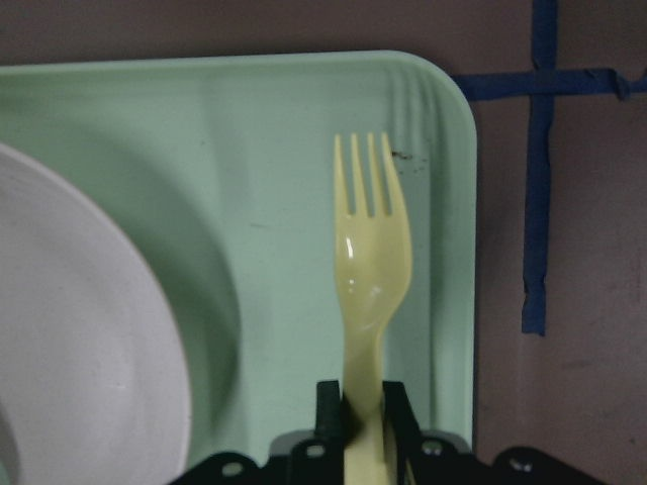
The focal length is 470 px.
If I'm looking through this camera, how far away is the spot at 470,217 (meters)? 0.183 meters
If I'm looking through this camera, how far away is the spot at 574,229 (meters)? 0.189 meters
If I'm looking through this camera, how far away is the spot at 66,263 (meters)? 0.181 meters
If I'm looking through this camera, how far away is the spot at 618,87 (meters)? 0.183 meters
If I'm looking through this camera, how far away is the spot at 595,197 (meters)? 0.188 meters
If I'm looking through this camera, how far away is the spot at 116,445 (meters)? 0.195 meters
